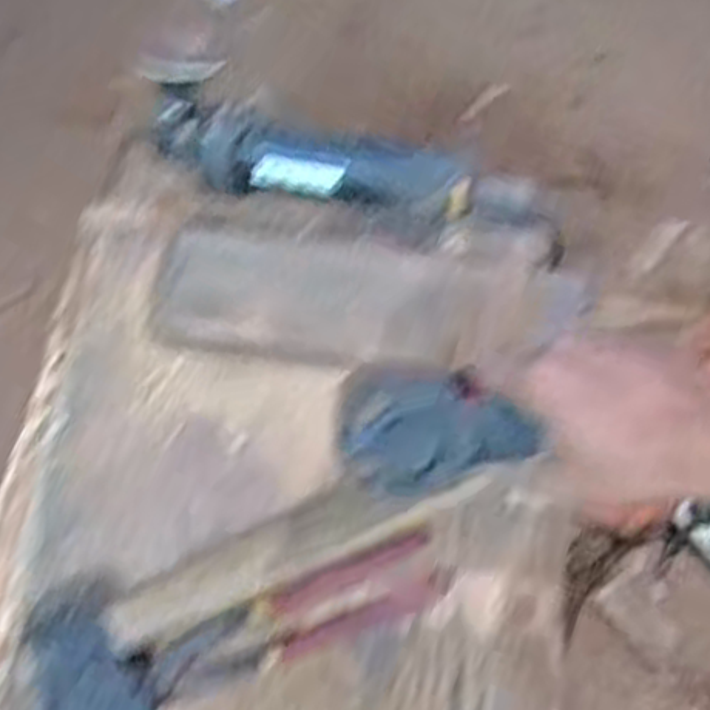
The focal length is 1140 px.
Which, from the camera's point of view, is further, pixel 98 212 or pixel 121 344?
pixel 98 212

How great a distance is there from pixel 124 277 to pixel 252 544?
24.1cm

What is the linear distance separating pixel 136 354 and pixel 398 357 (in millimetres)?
195

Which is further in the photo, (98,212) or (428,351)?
(98,212)

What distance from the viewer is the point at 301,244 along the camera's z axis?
2.835 feet

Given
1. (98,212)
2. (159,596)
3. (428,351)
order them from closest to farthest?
(159,596)
(428,351)
(98,212)

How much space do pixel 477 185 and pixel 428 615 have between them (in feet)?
1.084

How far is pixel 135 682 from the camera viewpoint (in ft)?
2.426

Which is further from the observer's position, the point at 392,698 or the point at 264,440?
the point at 264,440

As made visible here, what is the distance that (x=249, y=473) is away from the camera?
790 millimetres

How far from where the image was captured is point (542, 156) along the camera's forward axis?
1.720 metres

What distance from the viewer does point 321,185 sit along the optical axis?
0.884 meters

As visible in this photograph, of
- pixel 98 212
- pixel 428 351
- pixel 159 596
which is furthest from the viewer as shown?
pixel 98 212

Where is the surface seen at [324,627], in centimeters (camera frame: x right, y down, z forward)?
(-2.0, 17.8, 75.5)

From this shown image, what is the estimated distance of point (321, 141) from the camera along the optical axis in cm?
91.9

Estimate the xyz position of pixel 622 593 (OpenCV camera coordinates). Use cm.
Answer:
(32.9, 29.2, 141.9)

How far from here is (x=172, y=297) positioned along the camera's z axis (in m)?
0.849

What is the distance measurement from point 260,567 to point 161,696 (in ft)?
0.334

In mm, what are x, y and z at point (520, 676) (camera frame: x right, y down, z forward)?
(109, 211, 761)

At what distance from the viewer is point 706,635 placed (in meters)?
1.419

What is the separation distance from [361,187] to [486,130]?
0.841 metres

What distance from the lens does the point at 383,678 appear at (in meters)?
0.754

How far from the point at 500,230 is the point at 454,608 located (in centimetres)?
30.2
